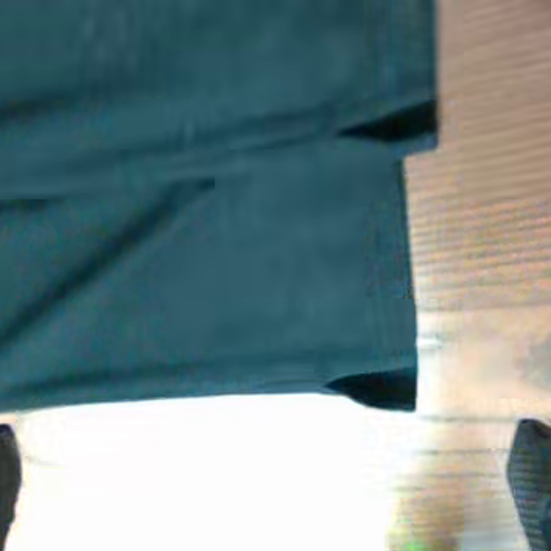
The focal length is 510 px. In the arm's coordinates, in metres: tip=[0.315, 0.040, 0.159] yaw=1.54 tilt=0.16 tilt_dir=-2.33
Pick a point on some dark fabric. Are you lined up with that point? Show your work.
Dark fabric: at (86, 204)
Where the gripper would land: (302, 240)
Gap right in the image ≈ -0.114 m
Gap up in the image ≈ 0.016 m
Image right, in the arm's axes = (cos(yaw), sin(yaw)) = (cos(1.54), sin(1.54)) = (0.031, 1.000)
Image up, in the arm's axes = (-sin(yaw), cos(yaw)) = (-1.000, 0.031)
Move = gap right × image right + gap up × image up = -0.114 × (0.031, 1.000) + 0.016 × (-1.000, 0.031) = (-0.020, -0.114) m
New position = tip + move = (0.315, 0.040) + (-0.020, -0.114) = (0.295, -0.074) m
Distance to move = √((-0.020)² + (-0.114)²) = 0.116 m
Lined up (within 0.02 m)? 0.116 ≥ 0.02, so no
